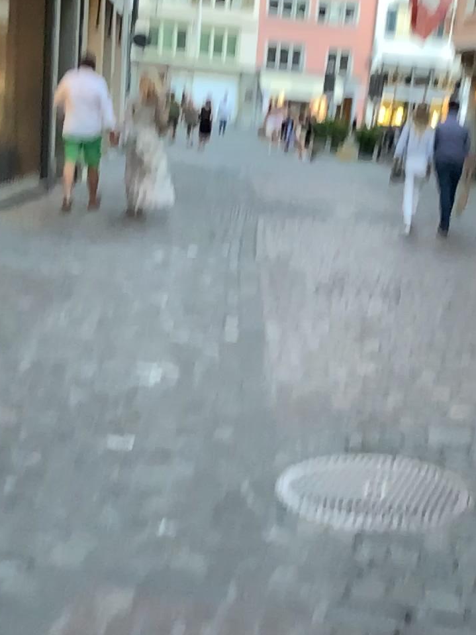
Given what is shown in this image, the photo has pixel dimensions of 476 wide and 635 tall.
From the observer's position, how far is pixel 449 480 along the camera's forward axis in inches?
140

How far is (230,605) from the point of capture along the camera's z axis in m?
2.84

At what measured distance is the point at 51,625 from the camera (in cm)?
271

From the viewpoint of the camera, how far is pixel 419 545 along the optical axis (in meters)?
3.11

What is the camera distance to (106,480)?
11.8 ft

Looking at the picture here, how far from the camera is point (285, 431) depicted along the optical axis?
13.5 feet
